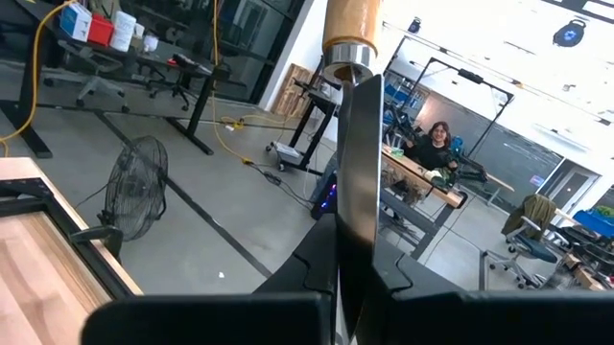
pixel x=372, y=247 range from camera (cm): 8
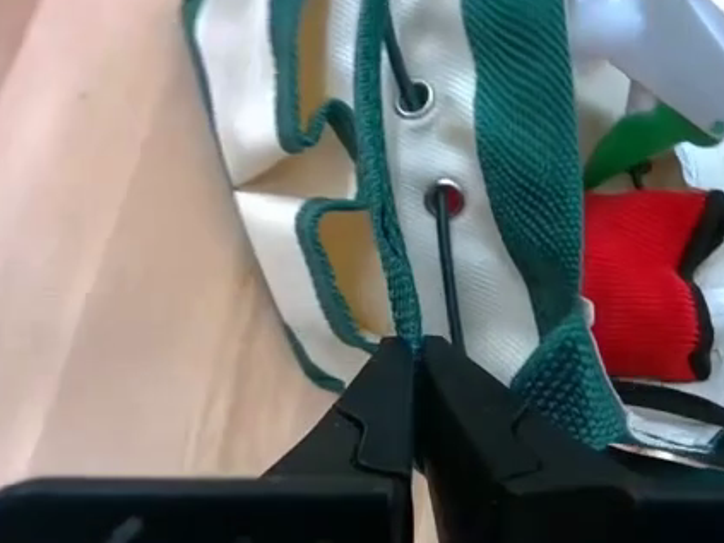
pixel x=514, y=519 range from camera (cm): 6
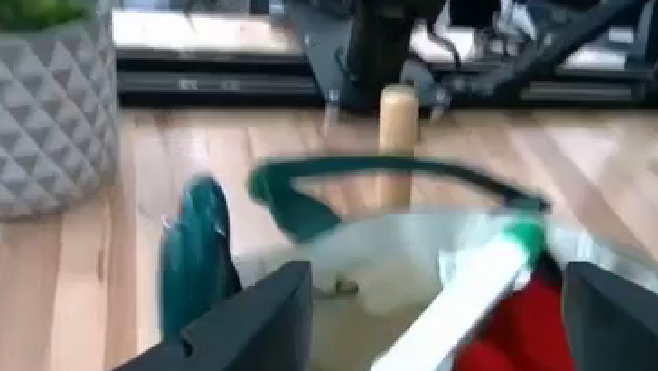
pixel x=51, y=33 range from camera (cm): 34
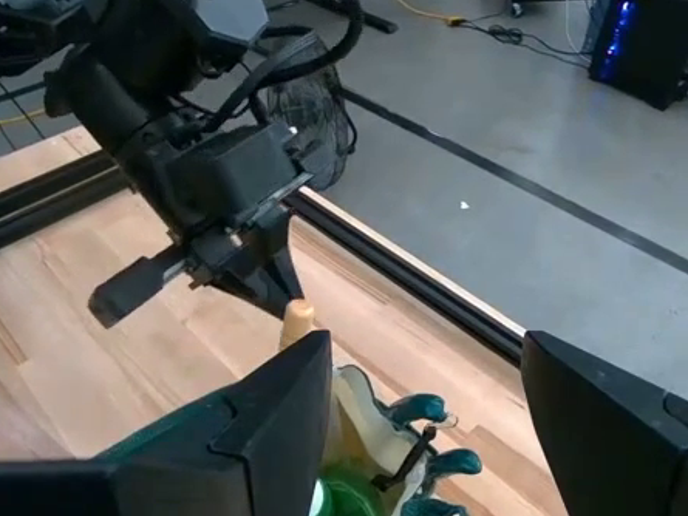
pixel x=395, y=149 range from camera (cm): 223
